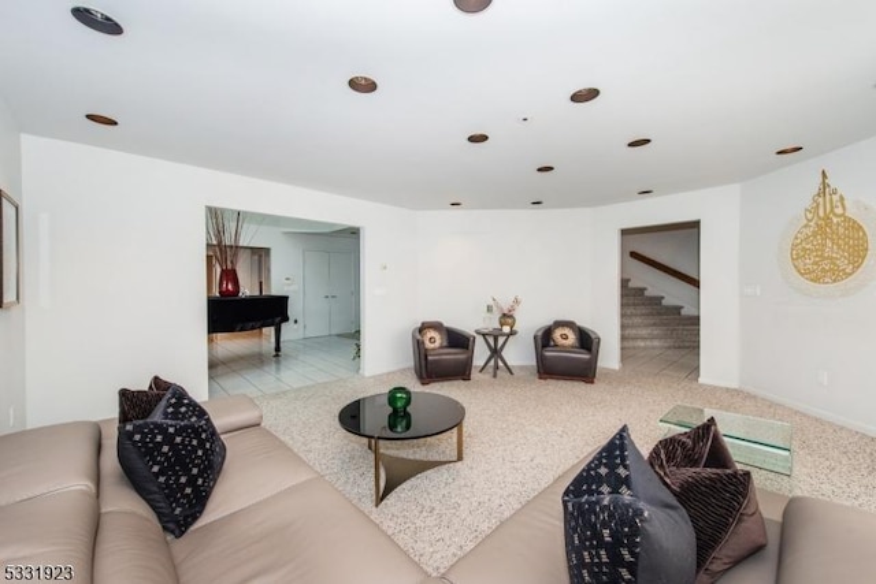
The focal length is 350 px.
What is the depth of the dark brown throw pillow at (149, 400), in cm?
148.5
